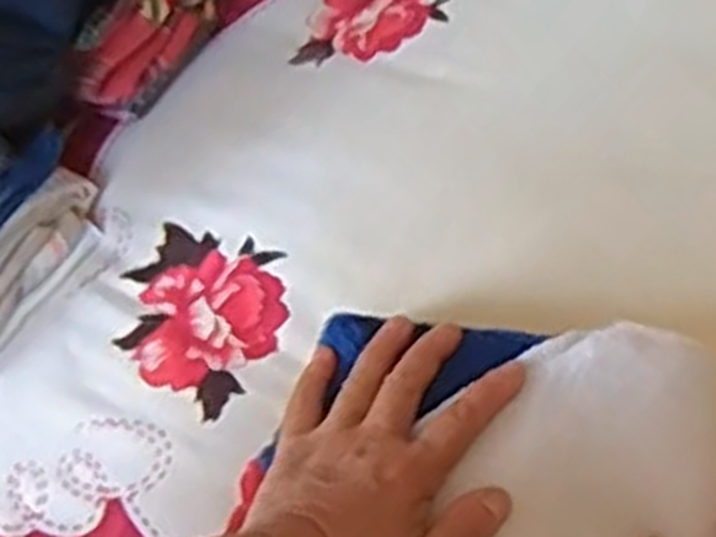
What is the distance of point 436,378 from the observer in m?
0.555

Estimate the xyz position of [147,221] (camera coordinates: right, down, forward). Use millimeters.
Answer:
(-125, -28, 695)

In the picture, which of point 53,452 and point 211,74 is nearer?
point 53,452

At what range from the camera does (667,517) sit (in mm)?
522

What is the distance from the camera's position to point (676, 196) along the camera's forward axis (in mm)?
661

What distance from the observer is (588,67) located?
0.726m

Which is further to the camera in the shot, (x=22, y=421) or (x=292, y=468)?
(x=22, y=421)

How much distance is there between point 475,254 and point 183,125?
0.212m

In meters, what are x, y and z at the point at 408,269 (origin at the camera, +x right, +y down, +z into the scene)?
(0.030, 0.001, 0.662)

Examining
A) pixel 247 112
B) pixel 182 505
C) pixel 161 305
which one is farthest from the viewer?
pixel 247 112

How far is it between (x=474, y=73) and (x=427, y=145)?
66 millimetres

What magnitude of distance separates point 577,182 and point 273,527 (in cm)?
29.8

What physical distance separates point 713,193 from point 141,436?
1.159 ft

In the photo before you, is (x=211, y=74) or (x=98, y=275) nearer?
(x=98, y=275)

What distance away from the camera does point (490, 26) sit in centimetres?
75.6

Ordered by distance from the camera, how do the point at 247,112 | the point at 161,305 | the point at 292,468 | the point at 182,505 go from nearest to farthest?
the point at 292,468
the point at 182,505
the point at 161,305
the point at 247,112

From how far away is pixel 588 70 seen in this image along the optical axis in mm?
725

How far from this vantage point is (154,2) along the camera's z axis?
0.725m

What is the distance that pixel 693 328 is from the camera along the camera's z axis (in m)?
0.596

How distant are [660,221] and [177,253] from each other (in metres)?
0.281

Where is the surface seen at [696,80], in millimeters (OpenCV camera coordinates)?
(213, -118, 707)

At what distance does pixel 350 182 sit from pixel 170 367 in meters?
0.159

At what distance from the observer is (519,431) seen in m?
0.535
